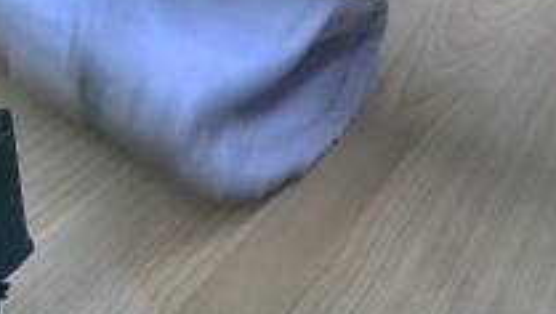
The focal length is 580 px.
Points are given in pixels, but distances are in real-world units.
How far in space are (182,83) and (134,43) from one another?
0.059 ft

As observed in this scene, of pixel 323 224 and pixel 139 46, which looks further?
pixel 323 224

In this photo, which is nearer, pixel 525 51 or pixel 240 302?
pixel 240 302

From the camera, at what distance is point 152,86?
5.49 inches

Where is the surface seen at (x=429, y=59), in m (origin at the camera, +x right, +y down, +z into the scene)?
(0.059, -0.039, 0.229)

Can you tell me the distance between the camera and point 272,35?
0.493ft

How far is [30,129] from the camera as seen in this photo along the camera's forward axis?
0.180 m

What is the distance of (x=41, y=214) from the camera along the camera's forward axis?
0.156 m

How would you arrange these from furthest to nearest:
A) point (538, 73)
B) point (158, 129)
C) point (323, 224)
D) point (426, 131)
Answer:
point (538, 73) > point (426, 131) > point (323, 224) > point (158, 129)

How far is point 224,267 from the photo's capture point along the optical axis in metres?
0.150

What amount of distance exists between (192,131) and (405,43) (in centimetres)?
12.7

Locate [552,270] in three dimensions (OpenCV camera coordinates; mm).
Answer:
(73, 30, 159)

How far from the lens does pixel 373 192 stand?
17.4 centimetres

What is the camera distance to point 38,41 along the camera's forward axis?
0.496ft

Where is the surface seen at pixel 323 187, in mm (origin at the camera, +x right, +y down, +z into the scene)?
(13, 9, 174)

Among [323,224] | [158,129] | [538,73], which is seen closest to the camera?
[158,129]

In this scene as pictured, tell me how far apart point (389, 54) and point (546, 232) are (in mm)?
92

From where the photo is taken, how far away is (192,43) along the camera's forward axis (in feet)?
0.478

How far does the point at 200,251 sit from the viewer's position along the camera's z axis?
0.501 feet

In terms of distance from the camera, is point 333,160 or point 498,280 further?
point 333,160

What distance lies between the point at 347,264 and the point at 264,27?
6.6 cm

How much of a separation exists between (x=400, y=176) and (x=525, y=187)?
1.52 inches

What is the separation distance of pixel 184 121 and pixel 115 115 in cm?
2.2
